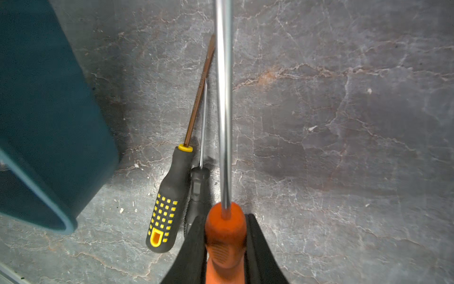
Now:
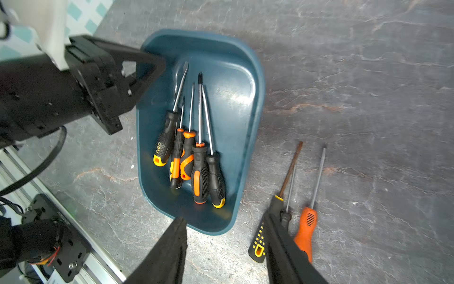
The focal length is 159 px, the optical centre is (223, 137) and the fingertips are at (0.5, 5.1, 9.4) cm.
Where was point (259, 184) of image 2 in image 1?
[158, 131]
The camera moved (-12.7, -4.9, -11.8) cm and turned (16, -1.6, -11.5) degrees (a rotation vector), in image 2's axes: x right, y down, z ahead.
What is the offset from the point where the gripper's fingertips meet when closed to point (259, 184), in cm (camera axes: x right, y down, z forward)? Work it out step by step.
Match in image 1: (158, 131)
Lens distortion: small
With the camera's turn undone = (158, 131) rotated by (-16, 1.6, 11.5) degrees = (160, 163)
Disparity in x = 160 − 259 = -99 px
Pixels from centre = 160 − 223 = -63 px
Depth = (focal length × move right − pixels from centre × move ahead) ÷ disparity = (159 × (-12.7) − (-63) × (-11.8)) ÷ (-99) = (-2019.3 − 743.4) ÷ (-99) = -2762.7 ÷ (-99) = 27.9 cm
Right of the camera ≈ 6.3 cm
Down from the camera ≈ 7.6 cm
From the fingertips = (right, down, depth) − fingertips = (6.3, 7.6, 27.9) − (0.5, 5.1, 9.4) = (5.8, 2.5, 18.5) cm
Between the fingers? no
